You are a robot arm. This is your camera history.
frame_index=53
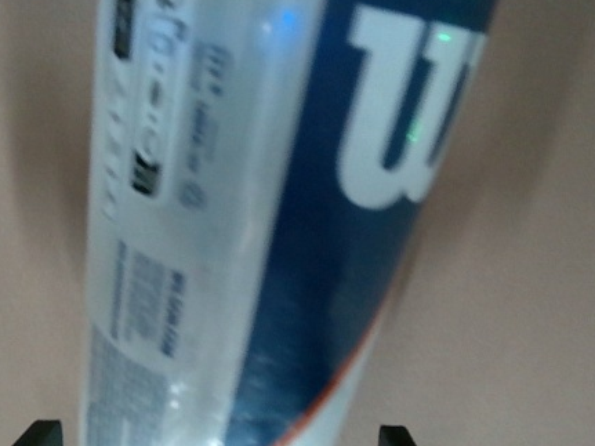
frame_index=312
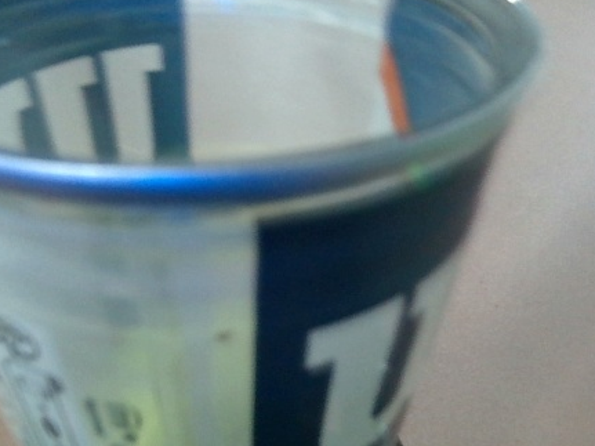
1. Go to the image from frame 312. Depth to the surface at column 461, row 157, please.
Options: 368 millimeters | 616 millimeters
368 millimeters
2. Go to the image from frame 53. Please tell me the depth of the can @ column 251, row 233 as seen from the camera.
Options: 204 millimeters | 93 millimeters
93 millimeters
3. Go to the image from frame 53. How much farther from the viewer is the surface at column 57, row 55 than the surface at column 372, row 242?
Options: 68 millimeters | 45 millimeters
45 millimeters
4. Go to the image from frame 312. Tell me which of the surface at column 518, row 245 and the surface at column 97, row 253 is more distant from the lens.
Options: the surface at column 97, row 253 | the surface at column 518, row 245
the surface at column 518, row 245
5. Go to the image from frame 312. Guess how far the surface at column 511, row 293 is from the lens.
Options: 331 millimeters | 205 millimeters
331 millimeters
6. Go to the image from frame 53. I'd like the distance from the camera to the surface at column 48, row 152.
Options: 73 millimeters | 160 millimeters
160 millimeters
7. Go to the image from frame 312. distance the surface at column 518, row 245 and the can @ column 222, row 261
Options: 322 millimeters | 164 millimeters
322 millimeters
